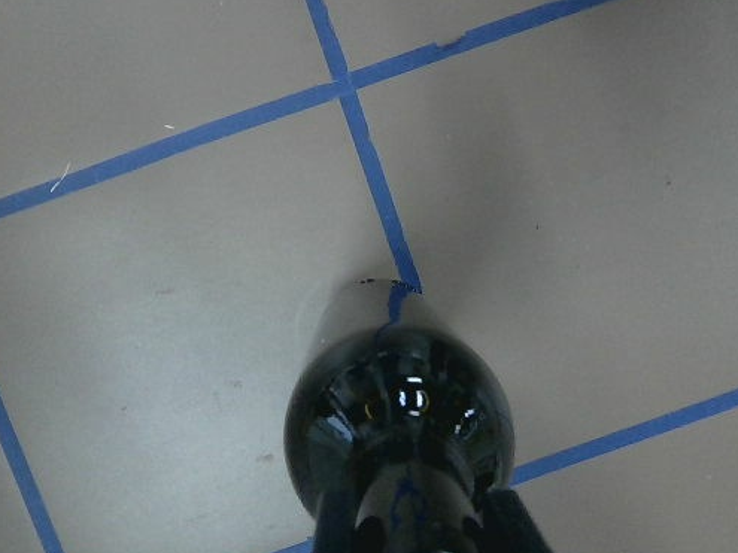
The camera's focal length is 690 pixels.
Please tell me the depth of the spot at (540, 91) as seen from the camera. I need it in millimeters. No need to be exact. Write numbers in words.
three hundred seventy-four millimetres
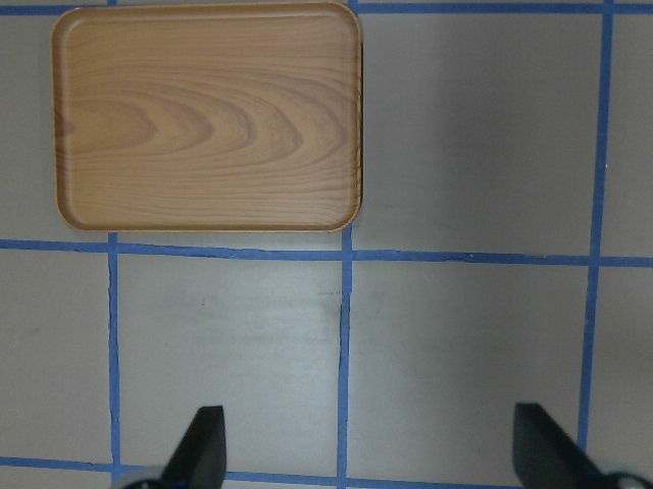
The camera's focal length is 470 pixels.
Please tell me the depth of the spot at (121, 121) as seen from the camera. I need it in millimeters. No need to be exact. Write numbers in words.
four hundred seventy-seven millimetres
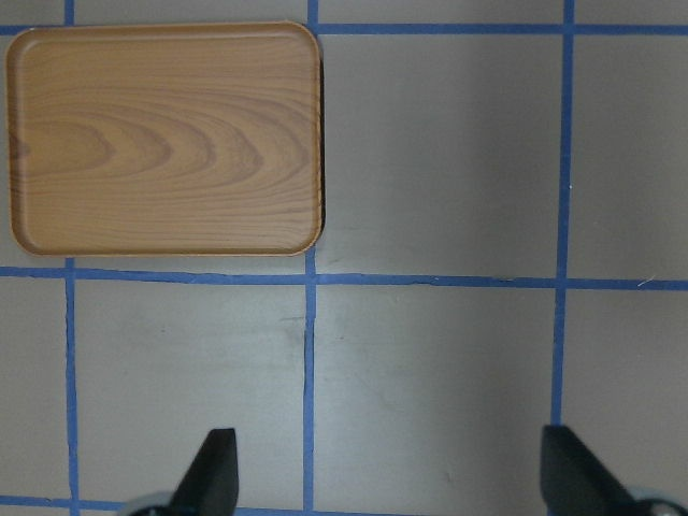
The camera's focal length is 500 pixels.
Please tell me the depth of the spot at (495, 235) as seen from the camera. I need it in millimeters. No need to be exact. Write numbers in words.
four hundred eighty-one millimetres
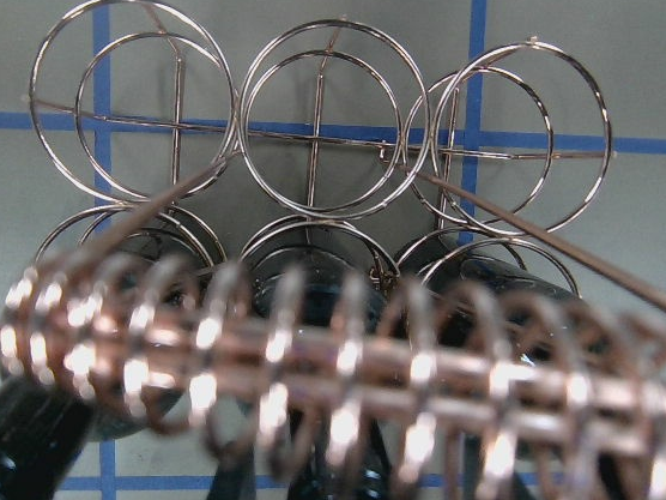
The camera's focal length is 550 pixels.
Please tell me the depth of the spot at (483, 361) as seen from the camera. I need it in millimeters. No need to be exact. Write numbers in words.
one hundred six millimetres
